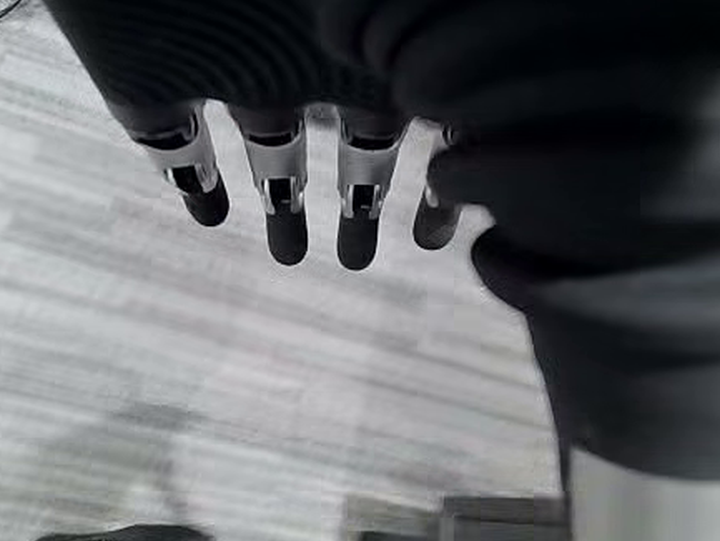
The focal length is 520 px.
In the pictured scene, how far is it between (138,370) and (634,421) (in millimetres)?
614

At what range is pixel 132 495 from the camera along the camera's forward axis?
549 mm

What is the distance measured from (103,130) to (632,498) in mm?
744

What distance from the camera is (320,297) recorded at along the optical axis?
2.261ft

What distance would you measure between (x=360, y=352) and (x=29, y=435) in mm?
398

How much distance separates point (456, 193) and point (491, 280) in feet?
0.04

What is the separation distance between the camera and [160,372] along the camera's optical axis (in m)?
0.60

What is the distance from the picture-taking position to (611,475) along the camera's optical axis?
0.234 ft

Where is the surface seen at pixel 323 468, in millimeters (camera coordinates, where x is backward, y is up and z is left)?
(-620, -246, 45)

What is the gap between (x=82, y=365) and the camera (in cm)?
57.8

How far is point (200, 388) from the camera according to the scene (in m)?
0.61

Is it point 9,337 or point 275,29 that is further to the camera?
point 9,337

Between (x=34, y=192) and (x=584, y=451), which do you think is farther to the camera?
(x=34, y=192)

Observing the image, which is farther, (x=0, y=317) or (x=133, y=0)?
(x=0, y=317)

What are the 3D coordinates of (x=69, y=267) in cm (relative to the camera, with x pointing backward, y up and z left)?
(-61.1, 0.3, 34.8)

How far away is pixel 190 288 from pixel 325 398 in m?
0.22

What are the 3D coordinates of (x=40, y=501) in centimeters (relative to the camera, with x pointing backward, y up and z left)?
(-52.2, -25.0, 34.6)

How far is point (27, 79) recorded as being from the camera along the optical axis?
26.60 inches

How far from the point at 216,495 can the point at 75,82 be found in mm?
555

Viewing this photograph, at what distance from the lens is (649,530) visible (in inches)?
2.78

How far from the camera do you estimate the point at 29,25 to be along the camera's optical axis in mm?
701
